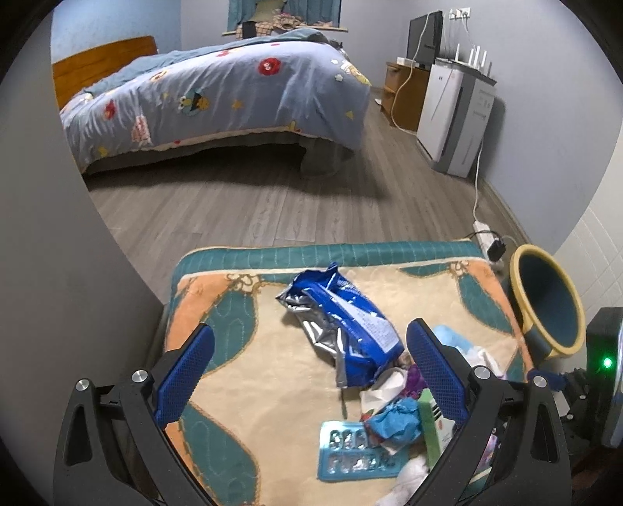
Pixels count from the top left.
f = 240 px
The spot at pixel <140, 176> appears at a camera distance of 94.4 cm.
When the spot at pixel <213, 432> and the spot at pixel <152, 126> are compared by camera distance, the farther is the spot at pixel <152, 126>.
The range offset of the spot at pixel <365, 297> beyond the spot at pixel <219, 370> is 5.3 cm.
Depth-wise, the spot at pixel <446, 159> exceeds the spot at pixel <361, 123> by 30.6 cm.
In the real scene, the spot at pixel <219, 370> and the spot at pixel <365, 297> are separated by 19.8 cm, point to point.
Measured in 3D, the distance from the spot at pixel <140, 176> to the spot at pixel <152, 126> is 30.7 cm.
